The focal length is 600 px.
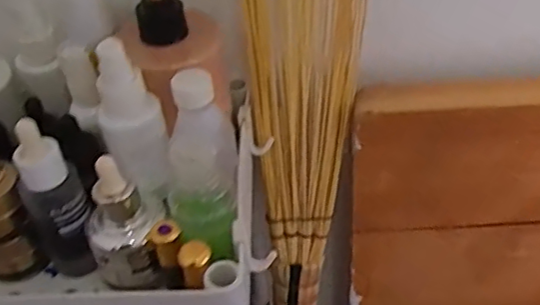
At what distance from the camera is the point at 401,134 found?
427 millimetres

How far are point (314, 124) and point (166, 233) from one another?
14.9 centimetres

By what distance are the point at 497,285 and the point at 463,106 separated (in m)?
0.217

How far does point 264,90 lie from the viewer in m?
0.419

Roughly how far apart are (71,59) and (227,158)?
0.383 ft

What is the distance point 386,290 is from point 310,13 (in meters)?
0.283

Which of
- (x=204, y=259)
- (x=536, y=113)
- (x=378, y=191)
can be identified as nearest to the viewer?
(x=204, y=259)

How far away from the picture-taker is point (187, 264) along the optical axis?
33.1 centimetres

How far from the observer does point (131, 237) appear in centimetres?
35.3

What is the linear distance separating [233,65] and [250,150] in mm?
64

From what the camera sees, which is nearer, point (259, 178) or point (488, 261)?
point (259, 178)

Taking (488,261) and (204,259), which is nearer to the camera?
(204,259)

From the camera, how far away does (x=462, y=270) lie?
53.6 cm

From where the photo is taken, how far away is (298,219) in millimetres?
480

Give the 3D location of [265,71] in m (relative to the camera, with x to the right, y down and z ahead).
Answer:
(-0.003, -0.055, 0.410)

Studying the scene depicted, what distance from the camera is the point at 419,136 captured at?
43.0 centimetres

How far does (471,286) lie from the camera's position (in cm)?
55.2

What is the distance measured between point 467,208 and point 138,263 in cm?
26.5

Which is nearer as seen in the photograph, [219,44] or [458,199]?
[219,44]

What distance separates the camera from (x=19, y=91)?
419 millimetres

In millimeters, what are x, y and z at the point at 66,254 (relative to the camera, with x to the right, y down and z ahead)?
(-129, 65, 386)

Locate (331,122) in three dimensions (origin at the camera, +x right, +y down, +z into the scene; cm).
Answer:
(4.5, -2.2, 43.7)

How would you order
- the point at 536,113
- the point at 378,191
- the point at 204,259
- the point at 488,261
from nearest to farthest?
the point at 204,259 → the point at 536,113 → the point at 378,191 → the point at 488,261
